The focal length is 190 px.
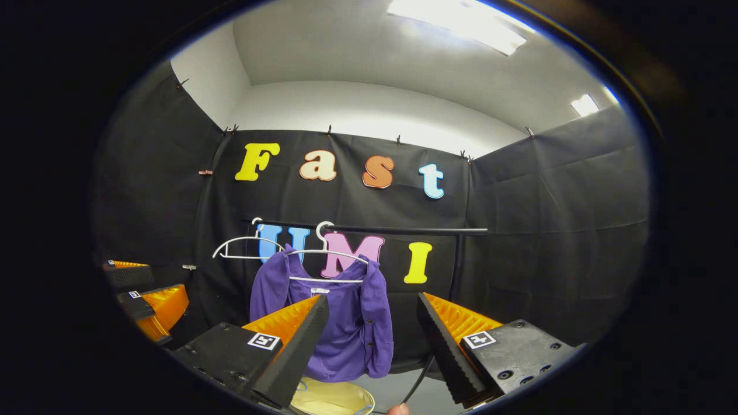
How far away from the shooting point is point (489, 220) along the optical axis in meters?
1.024

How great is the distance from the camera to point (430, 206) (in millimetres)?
1170

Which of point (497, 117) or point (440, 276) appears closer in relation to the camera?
point (440, 276)

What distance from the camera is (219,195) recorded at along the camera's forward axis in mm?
917

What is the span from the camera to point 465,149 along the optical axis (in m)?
1.413

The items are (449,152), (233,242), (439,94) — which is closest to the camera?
(233,242)

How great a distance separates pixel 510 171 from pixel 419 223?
747 millimetres

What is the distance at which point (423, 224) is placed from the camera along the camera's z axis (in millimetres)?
1126

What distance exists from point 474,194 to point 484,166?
0.898 ft

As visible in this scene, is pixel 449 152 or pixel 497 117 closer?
pixel 449 152

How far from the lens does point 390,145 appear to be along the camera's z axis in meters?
1.259

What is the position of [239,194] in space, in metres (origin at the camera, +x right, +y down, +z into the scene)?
(-0.815, -0.096, 0.974)

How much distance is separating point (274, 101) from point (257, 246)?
5.158 ft

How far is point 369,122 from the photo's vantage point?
5.374 feet

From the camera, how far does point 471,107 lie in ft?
6.711

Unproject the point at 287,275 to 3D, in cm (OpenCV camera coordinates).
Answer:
(-20.5, 19.3, 40.9)

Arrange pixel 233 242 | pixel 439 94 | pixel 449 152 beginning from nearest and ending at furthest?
pixel 233 242 → pixel 449 152 → pixel 439 94

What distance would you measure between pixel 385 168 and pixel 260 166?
0.820m

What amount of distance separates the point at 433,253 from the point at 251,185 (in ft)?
4.060

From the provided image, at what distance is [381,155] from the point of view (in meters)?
1.214

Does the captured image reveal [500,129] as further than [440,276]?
Yes

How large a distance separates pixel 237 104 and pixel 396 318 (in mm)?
2465

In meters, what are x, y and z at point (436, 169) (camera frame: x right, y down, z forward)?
(0.486, -0.313, 1.267)
